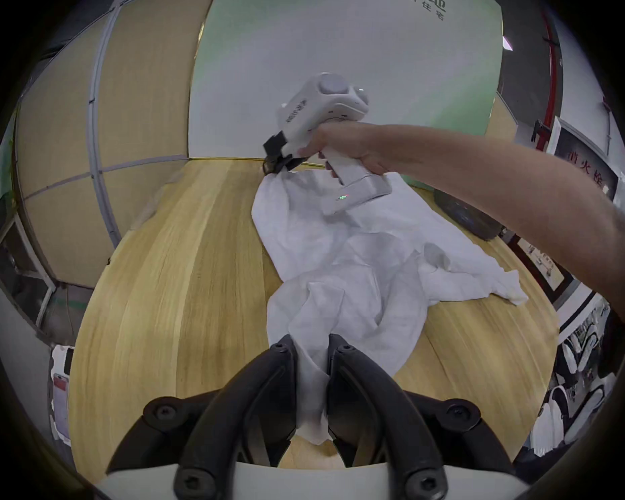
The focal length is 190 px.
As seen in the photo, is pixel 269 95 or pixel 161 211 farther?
pixel 269 95

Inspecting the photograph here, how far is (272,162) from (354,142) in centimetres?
14.3

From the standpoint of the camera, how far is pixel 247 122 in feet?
1.373

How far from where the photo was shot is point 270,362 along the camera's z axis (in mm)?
76

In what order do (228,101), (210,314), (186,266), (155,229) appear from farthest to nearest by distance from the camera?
(228,101), (155,229), (186,266), (210,314)

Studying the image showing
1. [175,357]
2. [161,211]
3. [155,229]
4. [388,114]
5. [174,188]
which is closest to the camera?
[175,357]

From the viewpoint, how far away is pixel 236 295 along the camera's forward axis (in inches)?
6.86

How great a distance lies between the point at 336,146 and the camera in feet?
0.645

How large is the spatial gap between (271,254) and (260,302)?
63 mm

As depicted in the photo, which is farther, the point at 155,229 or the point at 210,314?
the point at 155,229

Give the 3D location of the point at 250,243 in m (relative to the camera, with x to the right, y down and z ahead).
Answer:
(-0.078, -0.008, 0.233)

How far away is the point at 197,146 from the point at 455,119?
0.892 meters

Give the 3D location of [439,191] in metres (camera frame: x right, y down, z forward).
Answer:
(0.455, -0.212, 0.571)

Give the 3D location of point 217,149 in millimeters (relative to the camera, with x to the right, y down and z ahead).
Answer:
(-263, -280, 444)

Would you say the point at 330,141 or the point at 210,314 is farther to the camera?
the point at 330,141

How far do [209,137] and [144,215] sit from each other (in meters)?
0.313

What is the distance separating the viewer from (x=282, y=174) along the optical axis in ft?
0.950

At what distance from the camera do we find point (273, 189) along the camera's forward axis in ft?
0.913

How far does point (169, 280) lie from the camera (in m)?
0.164

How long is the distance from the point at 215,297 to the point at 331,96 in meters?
0.237

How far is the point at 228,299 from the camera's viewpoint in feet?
0.555

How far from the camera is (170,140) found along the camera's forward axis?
15.05 inches

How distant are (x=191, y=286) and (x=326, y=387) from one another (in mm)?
160
